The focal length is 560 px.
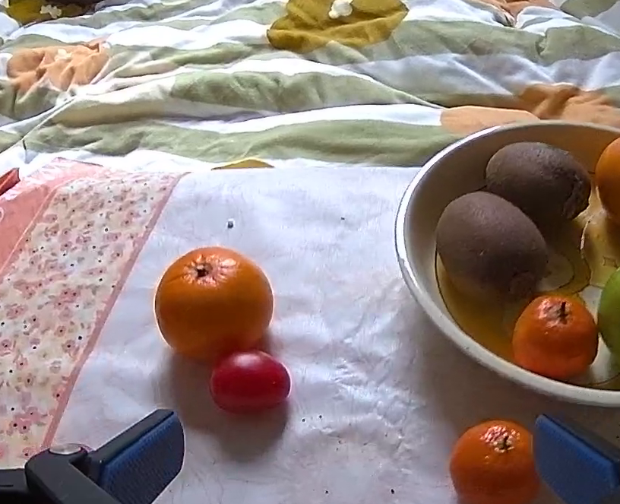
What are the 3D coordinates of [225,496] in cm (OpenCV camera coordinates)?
(-3.7, 10.2, 22.2)

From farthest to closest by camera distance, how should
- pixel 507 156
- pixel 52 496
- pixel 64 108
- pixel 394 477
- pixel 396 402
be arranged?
pixel 64 108, pixel 507 156, pixel 396 402, pixel 394 477, pixel 52 496

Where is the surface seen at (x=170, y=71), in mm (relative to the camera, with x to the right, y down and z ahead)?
(-243, -312, 926)

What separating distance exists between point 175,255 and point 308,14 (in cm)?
73.1

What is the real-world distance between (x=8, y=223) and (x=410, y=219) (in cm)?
30.6

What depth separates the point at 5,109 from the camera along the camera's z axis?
948mm

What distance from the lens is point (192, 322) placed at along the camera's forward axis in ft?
0.83

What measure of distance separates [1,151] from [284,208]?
0.78 meters

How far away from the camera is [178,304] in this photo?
255 millimetres

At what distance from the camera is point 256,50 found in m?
0.92

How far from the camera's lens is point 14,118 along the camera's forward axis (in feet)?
3.14

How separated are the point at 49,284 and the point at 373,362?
0.21m

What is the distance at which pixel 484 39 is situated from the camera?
747mm

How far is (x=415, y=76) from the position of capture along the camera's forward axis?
29.99 inches

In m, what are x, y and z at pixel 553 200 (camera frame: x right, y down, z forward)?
(0.121, -0.027, 0.264)

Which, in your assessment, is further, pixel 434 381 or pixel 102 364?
pixel 102 364

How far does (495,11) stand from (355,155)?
16.09 inches

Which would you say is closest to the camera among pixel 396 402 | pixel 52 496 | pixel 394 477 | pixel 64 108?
pixel 52 496

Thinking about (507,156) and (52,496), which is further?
(507,156)

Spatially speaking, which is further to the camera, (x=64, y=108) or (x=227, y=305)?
(x=64, y=108)

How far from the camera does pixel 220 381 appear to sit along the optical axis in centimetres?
24.0

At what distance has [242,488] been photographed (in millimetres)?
223

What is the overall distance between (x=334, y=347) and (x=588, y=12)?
37.11 inches
